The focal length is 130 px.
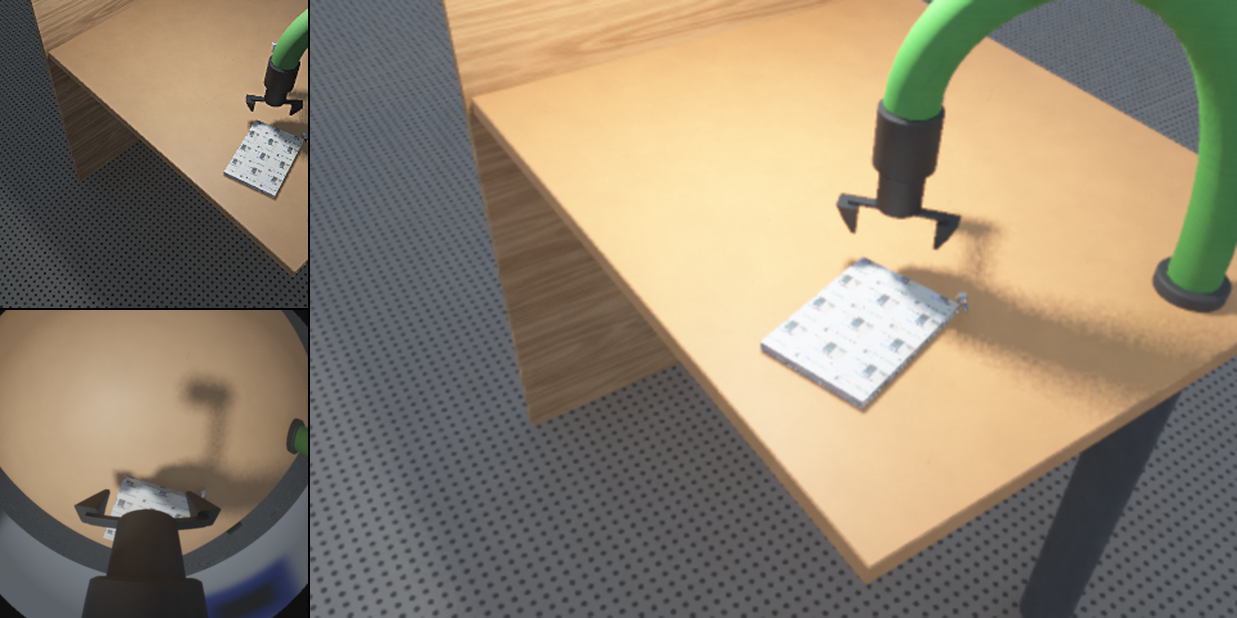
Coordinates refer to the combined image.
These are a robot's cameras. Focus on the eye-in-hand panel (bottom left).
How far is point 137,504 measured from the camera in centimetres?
20.8

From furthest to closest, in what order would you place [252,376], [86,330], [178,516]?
[178,516] > [252,376] > [86,330]

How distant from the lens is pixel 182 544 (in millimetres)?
317

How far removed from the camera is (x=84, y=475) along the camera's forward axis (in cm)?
19.0

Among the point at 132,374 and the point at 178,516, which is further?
the point at 178,516

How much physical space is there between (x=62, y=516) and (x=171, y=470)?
0.298 meters

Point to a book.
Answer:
(146, 499)

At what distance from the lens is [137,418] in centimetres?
15.4

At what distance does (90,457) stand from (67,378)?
0.125 meters

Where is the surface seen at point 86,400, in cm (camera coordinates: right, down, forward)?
(-9.0, -8.3, 13.7)

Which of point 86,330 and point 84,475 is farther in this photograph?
point 84,475

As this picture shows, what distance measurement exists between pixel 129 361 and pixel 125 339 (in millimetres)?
35

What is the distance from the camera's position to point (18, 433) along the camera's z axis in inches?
5.60

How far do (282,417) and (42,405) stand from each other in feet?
1.465

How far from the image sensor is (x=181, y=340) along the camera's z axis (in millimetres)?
105

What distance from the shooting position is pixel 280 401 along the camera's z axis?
138 mm

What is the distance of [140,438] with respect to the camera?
167mm

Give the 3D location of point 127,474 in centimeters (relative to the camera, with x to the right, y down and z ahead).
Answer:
(-4.0, 1.5, 19.2)

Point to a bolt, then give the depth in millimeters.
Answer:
(202,492), 202 millimeters
